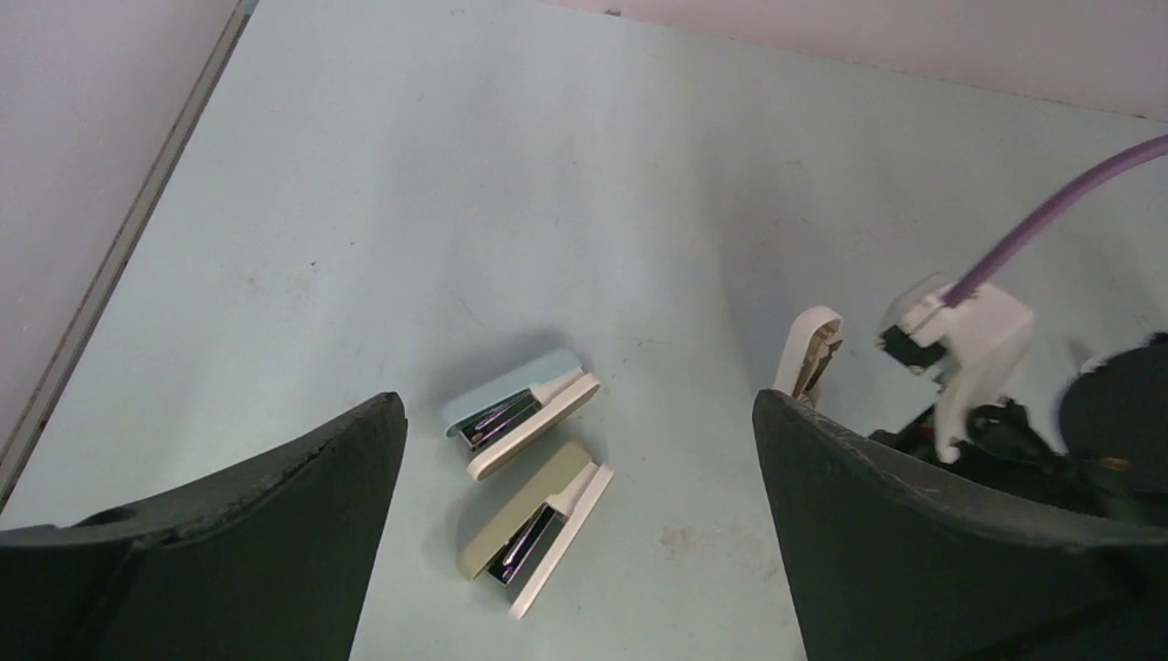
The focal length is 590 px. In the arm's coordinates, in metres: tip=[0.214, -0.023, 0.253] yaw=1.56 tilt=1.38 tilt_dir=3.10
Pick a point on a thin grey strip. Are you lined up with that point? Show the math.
Thin grey strip: pixel (50, 386)
Spot straight below the gripper: (521, 544)
Error right in the image ≈ -0.300 m
Error up in the image ≈ 0.094 m
Image right, in the arm's axes = (cos(yaw), sin(yaw)) = (cos(1.56), sin(1.56)) = (0.011, 1.000)
Image up, in the arm's axes = (-sin(yaw), cos(yaw)) = (-1.000, 0.011)
Move = error right * image right + error up * image up = -0.300 * (0.011, 1.000) + 0.094 * (-1.000, 0.011) = (-0.097, -0.299) m
Goal = tip + move = (0.214, -0.023) + (-0.097, -0.299) = (0.117, -0.322) m
Length of the move = sqrt((-0.097)^2 + (-0.299)^2) = 0.314 m
Lined up (within 0.02 m)? 0.314 >= 0.02, so no
